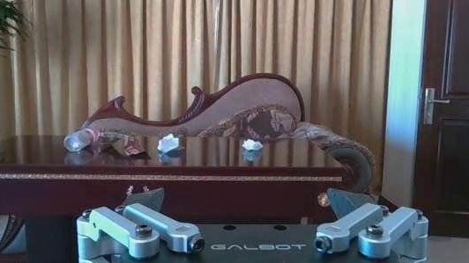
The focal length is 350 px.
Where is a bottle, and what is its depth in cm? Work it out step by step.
Position in the image: (84, 137)
Endpoints: (65, 147), (97, 131)
Size in pixels = √((97 − 65)² + (147 − 131)²) = 36 px
Real size ≈ 12.7 cm
Depth = focal length × real size ÷ size in pixels = 350 × 12.7 ÷ 36 = 123.5 cm
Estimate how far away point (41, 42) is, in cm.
300.7
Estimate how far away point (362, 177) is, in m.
1.78
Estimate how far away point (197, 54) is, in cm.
306.1
